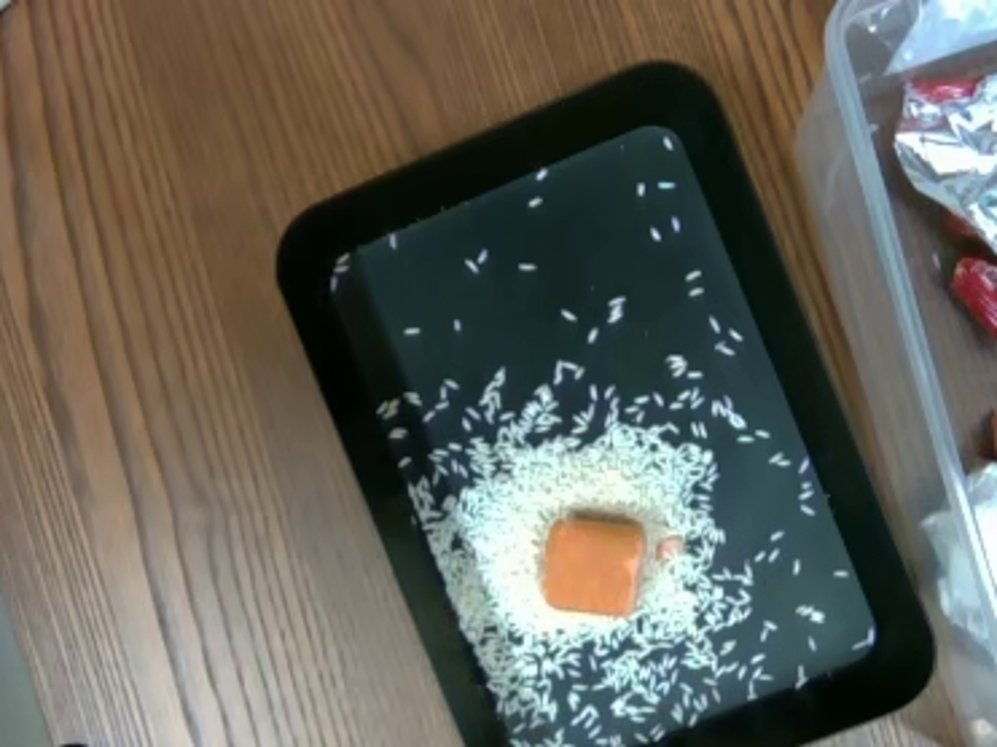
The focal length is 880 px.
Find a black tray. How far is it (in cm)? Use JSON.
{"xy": [654, 98], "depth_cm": 36.7}
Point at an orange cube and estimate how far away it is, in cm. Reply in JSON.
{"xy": [595, 549], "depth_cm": 35.6}
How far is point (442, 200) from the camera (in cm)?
37.7
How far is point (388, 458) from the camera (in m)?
0.386
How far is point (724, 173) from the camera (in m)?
0.364
